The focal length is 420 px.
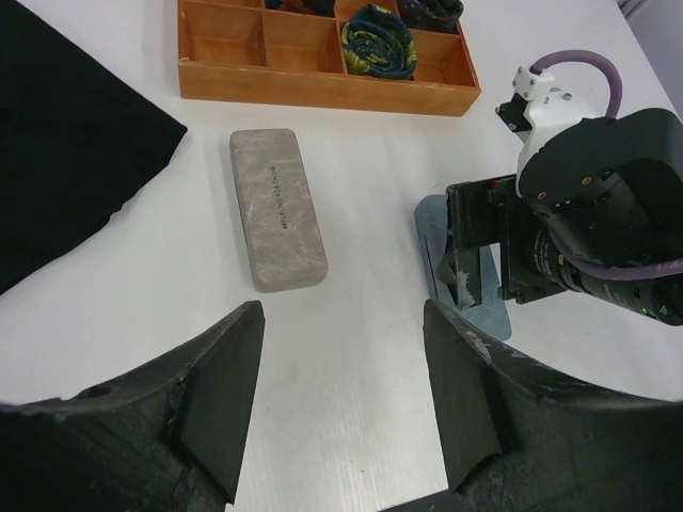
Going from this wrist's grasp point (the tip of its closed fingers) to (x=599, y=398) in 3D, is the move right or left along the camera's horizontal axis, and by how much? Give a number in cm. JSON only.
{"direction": "right", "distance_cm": 4.2}

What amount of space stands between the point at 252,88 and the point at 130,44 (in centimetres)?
14.2

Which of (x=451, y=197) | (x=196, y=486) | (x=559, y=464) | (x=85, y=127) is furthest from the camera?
(x=85, y=127)

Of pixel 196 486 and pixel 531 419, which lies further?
pixel 196 486

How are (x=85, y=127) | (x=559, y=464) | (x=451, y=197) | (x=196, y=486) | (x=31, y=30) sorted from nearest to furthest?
(x=559, y=464) < (x=196, y=486) < (x=451, y=197) < (x=85, y=127) < (x=31, y=30)

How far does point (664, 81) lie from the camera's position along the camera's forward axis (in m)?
0.755

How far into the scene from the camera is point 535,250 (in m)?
0.289

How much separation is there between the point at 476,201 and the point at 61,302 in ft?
1.112

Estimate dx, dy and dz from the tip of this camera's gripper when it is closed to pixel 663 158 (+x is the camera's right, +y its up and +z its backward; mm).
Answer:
(131, 59, -19)

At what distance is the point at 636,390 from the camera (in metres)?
0.462

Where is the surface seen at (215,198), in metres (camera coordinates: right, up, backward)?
(-0.130, 0.055, -0.407)

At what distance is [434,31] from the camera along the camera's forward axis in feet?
1.700

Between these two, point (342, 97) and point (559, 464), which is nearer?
point (559, 464)

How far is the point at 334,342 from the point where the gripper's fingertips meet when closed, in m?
0.247

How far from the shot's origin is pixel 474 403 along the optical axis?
8.9cm

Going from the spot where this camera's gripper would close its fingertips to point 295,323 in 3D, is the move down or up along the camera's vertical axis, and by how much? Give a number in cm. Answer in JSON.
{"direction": "down", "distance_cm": 4.4}

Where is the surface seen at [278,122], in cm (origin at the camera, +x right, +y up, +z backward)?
(-7.8, 14.7, -46.0)

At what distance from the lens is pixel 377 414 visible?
37.5 centimetres

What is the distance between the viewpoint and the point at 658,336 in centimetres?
50.0

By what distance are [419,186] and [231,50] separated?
26.7 centimetres

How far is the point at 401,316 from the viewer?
41.6 cm

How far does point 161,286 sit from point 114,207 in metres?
0.079

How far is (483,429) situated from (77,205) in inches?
14.30

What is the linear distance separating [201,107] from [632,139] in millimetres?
398

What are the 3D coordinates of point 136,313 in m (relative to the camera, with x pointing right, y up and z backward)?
(-0.179, -0.049, -0.349)

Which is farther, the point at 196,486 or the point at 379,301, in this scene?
the point at 379,301

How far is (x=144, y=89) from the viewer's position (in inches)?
16.90
